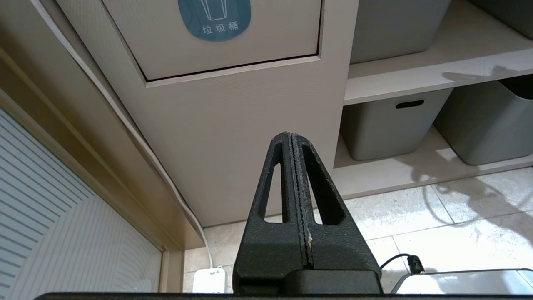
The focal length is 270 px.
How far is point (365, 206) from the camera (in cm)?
88.1
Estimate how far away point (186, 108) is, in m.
0.520
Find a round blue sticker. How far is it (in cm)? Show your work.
Location: (215, 18)
Endpoints: (183, 20), (250, 20)
Span in the image = 250 − 183 = 67 px
Real span ≈ 10.0 cm
Depth = focal length × real span ÷ span in the image = 270 × 10.0 ÷ 67 = 40.3 cm
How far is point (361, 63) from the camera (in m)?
0.634
